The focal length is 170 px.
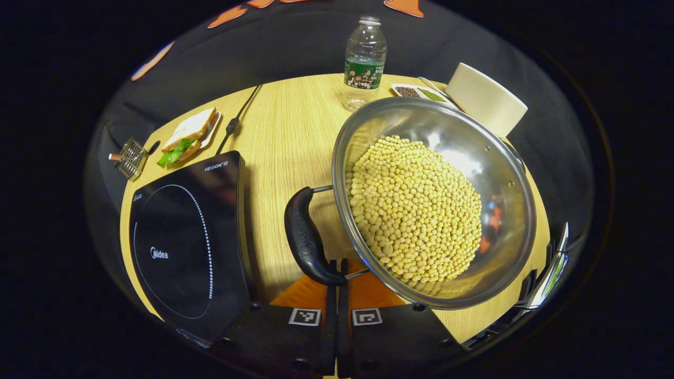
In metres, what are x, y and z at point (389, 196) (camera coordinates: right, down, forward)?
(0.055, 0.005, 0.170)

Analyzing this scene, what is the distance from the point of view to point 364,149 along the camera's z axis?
0.611 ft

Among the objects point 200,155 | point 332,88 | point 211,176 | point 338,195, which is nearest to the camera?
point 338,195

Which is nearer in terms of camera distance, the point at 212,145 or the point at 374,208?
the point at 374,208

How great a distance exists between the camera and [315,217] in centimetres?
17.9

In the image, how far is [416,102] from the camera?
0.171m

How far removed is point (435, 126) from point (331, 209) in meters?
0.192

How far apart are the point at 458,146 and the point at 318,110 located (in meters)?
0.247

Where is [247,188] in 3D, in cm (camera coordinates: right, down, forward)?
(-11.3, -0.5, 19.3)

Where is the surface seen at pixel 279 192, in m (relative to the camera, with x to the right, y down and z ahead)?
(-0.068, 0.001, 0.192)

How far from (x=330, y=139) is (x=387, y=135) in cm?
8.5

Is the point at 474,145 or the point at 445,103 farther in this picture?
the point at 445,103

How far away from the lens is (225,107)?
29.8 cm

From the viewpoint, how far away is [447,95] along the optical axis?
1.108 feet

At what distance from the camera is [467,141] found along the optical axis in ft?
0.588

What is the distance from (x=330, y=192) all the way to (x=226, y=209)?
11.6 centimetres

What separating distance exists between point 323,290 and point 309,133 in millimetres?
234

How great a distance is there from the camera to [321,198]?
0.190 metres

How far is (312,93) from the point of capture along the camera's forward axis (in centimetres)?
31.0

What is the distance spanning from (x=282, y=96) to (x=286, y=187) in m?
0.267

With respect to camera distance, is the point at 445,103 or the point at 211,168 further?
the point at 445,103

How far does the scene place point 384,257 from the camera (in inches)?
5.44

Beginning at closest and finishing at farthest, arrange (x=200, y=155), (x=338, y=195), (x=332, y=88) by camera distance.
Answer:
(x=338, y=195), (x=200, y=155), (x=332, y=88)
